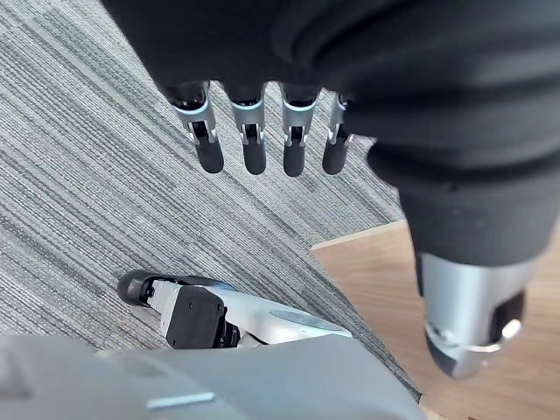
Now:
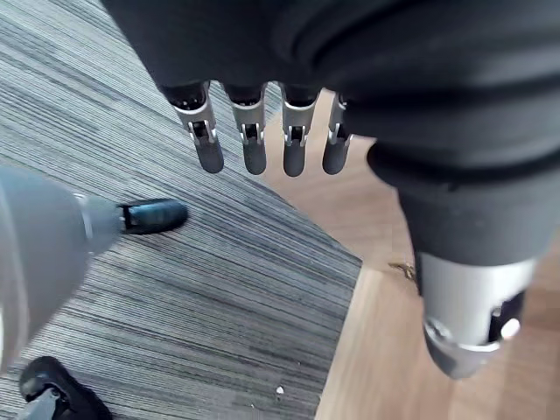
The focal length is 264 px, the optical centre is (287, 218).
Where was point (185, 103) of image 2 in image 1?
on the gripper
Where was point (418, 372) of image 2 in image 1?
out of view
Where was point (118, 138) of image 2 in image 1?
[189, 199]
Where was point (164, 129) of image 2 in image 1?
[237, 198]
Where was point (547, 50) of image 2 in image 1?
on the gripper
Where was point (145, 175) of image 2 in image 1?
[204, 243]
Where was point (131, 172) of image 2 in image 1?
[191, 237]
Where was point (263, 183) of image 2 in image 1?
[324, 274]
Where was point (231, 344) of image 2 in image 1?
out of view
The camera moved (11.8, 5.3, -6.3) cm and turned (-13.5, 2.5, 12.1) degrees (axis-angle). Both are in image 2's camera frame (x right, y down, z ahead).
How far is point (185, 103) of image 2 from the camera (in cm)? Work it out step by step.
Match in image 1: it moves with the camera, so can't triangulate
Estimated depth ≈ 10.5 cm
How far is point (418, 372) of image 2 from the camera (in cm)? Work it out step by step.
Match in image 1: out of view, so can't triangulate
Estimated depth ≈ 67.3 cm
